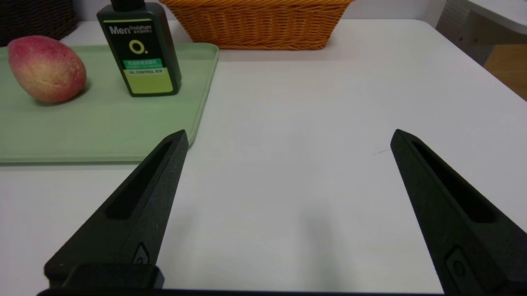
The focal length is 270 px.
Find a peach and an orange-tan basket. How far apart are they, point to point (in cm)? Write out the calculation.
Peach: at (46, 65), depth ≈ 30.0 cm
Orange-tan basket: at (235, 24), depth ≈ 40.7 cm
Gap in the image plane ≈ 22.3 cm
Depth gap = 40.7 - 30.0 = 10.7 cm
Total distance = sqrt(gap in the image plane^2 + depth gap^2) = sqrt(22.3^2 + 10.7^2) = 24.7 cm
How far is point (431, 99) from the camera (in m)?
0.336
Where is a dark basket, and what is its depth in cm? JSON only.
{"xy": [44, 17], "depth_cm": 45.6}
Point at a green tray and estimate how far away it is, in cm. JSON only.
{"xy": [107, 126], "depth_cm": 29.9}
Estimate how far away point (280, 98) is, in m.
0.340
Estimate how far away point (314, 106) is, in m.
0.327
